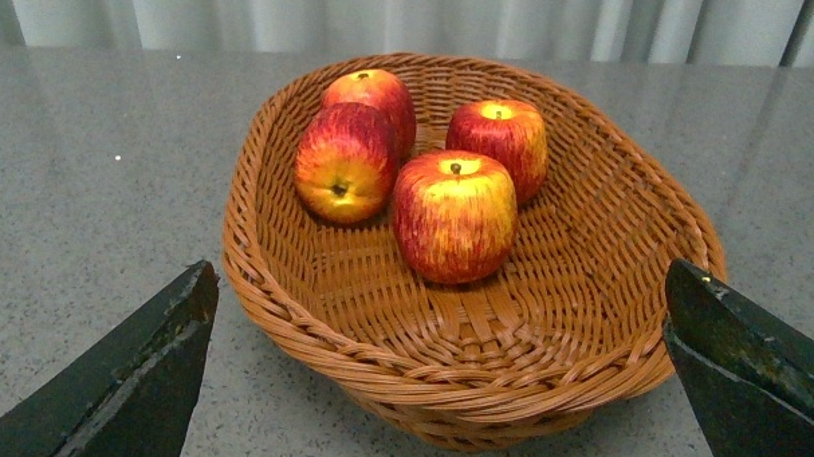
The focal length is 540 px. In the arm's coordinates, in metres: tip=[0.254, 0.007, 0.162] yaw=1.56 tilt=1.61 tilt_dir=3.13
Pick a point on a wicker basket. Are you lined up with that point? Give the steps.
Wicker basket: at (600, 296)
Going straight down, the gripper lands: below the image
Error right in the image ≈ 0.110 m
Error up in the image ≈ 0.139 m
Image right, in the arm's axes = (cos(yaw), sin(yaw)) = (cos(1.56), sin(1.56)) = (0.011, 1.000)
Image up, in the arm's axes = (-sin(yaw), cos(yaw)) = (-1.000, 0.011)
Move = error right · image right + error up · image up = 0.110 · (0.011, 1.000) + 0.139 · (-1.000, 0.011) = (-0.138, 0.112) m
Target = tip + move = (0.254, 0.007) + (-0.138, 0.112) = (0.116, 0.119) m
Length of the move = √((-0.138)² + 0.112²) = 0.178 m
Lined up (within 0.02 m)? 0.178 ≥ 0.02, so no
